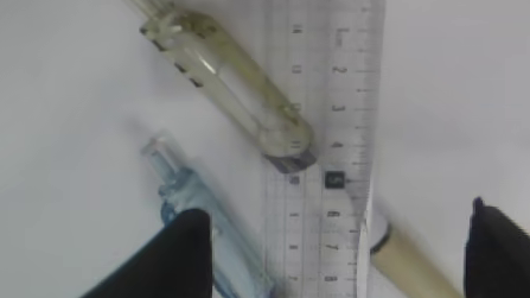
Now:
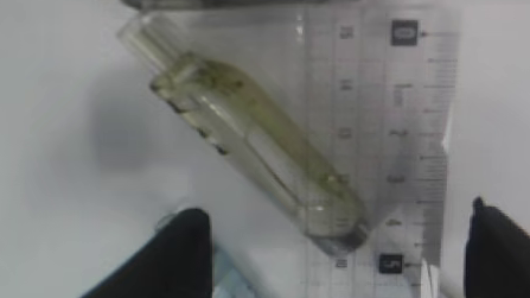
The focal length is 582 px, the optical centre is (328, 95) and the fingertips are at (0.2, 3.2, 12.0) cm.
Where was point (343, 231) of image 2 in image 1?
[296, 153]
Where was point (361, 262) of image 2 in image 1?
[310, 179]
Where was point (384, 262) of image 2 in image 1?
[329, 179]
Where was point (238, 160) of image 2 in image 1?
[211, 92]
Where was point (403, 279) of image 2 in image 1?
[345, 193]
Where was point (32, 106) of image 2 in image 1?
[43, 45]
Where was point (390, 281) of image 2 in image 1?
[334, 195]
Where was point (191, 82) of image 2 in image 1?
[173, 26]
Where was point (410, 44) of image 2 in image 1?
out of view
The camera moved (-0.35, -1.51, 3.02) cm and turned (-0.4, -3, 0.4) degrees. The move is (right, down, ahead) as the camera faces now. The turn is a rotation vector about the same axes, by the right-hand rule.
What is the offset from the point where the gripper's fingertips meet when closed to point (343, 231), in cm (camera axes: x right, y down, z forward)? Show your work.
In image 1: (296, 153)
Lens distortion: small
Without the rotation = (296, 153) rotated by (0.4, 3, -0.4) degrees = (327, 149)
Disparity in y = 149 − 231 = -82 px
Pixels from centre = 149 − 95 = 54 px
Depth = (focal length × move down − pixels from centre × move ahead) / disparity = (582 × (-1.51) − 54 × 3.02) / (-82) = (-878.82 − 163.08) / (-82) = -1041.9 / (-82) = 12.7 cm
Right of the camera = (x − centre x) × depth / focal length = (343 − 328) × 12.7 / 582 = 0.3 cm
Down from the camera = (y − centre y) × depth / focal length = (231 − 95) × 12.7 / 582 = 3.0 cm
Offset = (right, down, depth) − fingertips = (0.3, 3.0, 12.7) − (0.2, 3.2, 12.0) = (0.1, -0.2, 0.7) cm
Between the fingers? maybe
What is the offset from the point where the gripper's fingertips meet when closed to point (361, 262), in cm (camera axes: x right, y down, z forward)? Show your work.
In image 1: (310, 179)
Lens distortion: small
Without the rotation = (310, 179) rotated by (0.4, 3, -0.4) degrees = (341, 175)
Disparity in y = 175 − 262 = -87 px
Pixels from centre = 175 − 95 = 80 px
Depth = (focal length × move down − pixels from centre × move ahead) / disparity = (582 × (-1.51) − 80 × 3.02) / (-87) = (-878.82 − 241.6) / (-87) = -1120.42 / (-87) = 12.9 cm
Right of the camera = (x − centre x) × depth / focal length = (361 − 328) × 12.9 / 582 = 0.7 cm
Down from the camera = (y − centre y) × depth / focal length = (262 − 95) × 12.9 / 582 = 3.7 cm
Offset = (right, down, depth) − fingertips = (0.7, 3.7, 12.9) − (0.2, 3.2, 12.0) = (0.5, 0.5, 0.9) cm
Between the fingers? maybe
